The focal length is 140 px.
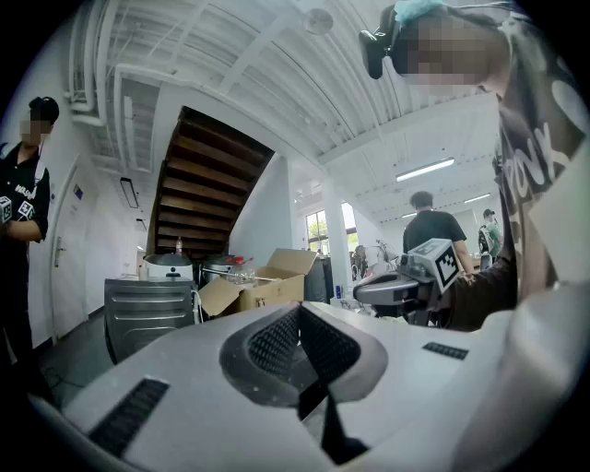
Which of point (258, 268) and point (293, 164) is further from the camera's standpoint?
point (293, 164)

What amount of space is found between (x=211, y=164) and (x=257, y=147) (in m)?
0.661

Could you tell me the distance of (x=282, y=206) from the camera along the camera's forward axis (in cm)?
172.0

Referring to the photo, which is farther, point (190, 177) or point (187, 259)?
point (190, 177)

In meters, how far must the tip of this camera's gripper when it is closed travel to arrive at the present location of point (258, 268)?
1.473

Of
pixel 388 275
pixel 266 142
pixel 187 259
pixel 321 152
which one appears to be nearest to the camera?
pixel 388 275

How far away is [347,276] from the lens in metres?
1.930

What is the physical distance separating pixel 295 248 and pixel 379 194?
9.302 ft

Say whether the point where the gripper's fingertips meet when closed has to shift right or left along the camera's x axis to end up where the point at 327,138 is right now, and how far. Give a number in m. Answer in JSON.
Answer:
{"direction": "right", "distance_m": 0.436}

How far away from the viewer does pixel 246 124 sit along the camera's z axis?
121.7 cm

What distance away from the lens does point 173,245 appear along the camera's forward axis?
1.936 metres

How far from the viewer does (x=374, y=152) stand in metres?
1.976

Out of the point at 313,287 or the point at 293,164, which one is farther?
the point at 293,164

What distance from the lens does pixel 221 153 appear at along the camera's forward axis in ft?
4.977

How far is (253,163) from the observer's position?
1.860 metres

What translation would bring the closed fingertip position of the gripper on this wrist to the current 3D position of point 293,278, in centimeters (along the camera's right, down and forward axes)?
(-3.6, 30.0, 98.4)

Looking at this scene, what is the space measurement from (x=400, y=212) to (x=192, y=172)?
5980mm

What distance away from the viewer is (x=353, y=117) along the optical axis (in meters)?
1.411

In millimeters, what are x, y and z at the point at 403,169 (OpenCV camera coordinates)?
(2112, -1319, 2220)

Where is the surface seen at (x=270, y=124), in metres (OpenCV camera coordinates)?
(-0.295, -1.231, 1.296)

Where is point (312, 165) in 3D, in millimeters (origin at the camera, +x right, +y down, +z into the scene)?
(223, -1047, 1947)

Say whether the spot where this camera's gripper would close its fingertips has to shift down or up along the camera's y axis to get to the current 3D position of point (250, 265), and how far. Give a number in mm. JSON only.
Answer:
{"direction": "down", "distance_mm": 189}

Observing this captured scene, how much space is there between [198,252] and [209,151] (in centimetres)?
181.0

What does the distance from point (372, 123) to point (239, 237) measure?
2713mm

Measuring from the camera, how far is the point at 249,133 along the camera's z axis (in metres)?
1.326

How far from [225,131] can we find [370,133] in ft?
6.248

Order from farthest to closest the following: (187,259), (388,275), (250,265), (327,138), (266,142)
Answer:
1. (327,138)
2. (266,142)
3. (187,259)
4. (250,265)
5. (388,275)
